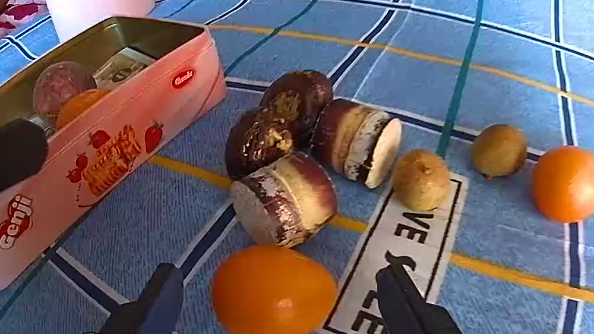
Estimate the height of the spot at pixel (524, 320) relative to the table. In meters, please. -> 0.00 m
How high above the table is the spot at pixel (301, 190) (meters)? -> 0.03 m
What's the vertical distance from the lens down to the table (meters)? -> 0.13 m
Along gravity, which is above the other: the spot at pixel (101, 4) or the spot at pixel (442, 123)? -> the spot at pixel (101, 4)
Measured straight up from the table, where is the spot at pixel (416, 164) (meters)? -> 0.02 m
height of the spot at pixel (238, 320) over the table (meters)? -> 0.02 m
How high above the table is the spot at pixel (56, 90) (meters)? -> 0.03 m
